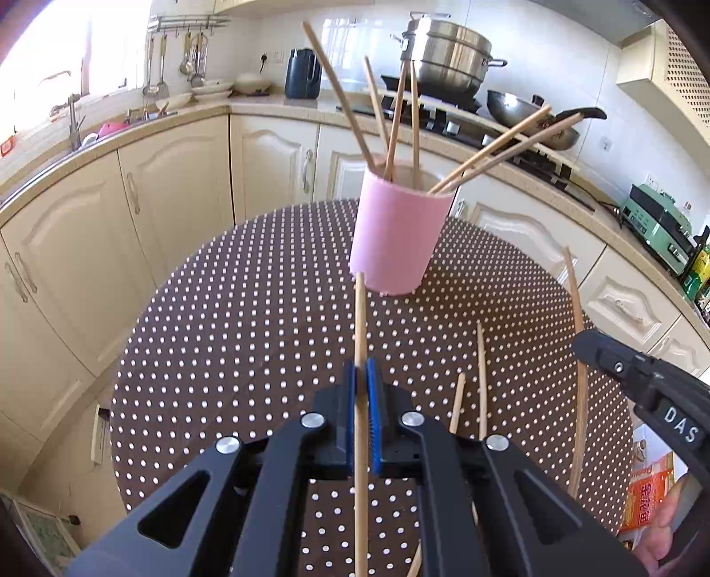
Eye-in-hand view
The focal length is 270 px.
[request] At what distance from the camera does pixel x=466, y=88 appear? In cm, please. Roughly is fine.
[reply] Depth: 59 cm.
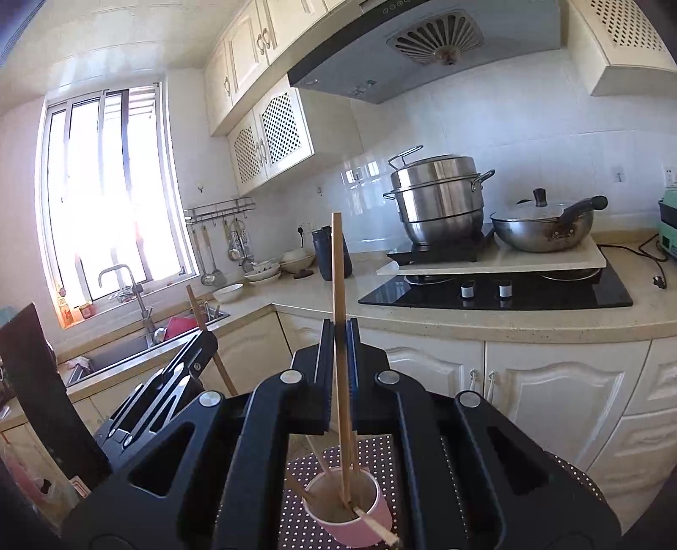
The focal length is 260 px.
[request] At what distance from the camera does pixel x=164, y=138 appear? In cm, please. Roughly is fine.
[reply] Depth: 122 cm.
